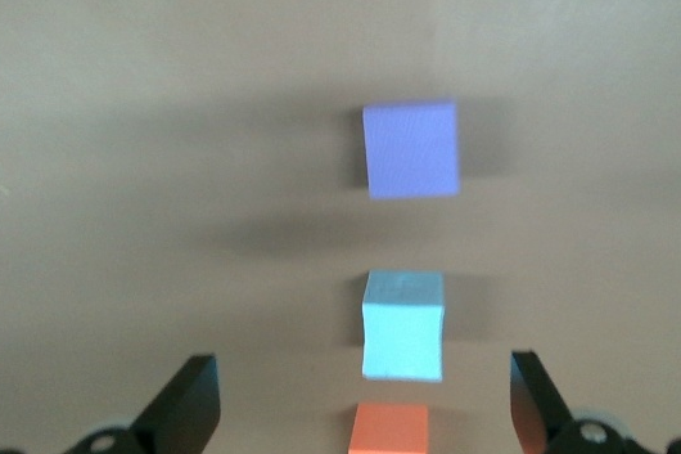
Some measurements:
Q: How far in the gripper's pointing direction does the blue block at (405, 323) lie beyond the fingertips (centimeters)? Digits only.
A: 18.9
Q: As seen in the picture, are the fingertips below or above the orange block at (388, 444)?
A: above
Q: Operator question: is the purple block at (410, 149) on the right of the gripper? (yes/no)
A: yes
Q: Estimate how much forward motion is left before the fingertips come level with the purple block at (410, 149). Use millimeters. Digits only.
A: 176
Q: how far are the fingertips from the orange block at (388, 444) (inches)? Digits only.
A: 11.2
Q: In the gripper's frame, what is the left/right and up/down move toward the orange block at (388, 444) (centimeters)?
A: 0.6 to the right; 18.1 down
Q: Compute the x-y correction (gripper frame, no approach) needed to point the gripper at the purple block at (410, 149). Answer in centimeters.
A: 2.1 to the right; 6.0 up
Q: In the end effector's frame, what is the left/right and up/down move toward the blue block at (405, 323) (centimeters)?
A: 1.8 to the right; 6.6 down
